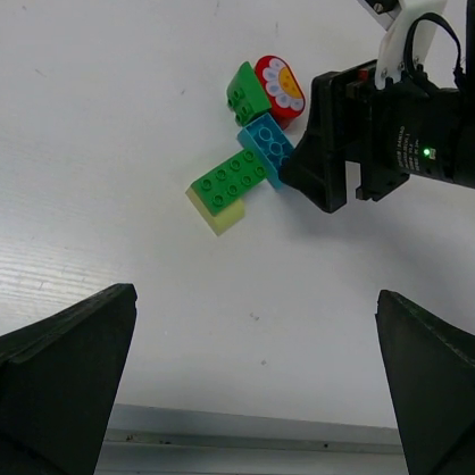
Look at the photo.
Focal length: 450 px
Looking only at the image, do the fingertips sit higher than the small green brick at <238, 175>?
No.
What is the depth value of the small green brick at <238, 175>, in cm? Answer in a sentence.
I'd estimate 37.9 centimetres.
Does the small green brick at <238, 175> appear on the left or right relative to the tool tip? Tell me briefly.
Left, as far as I can tell.
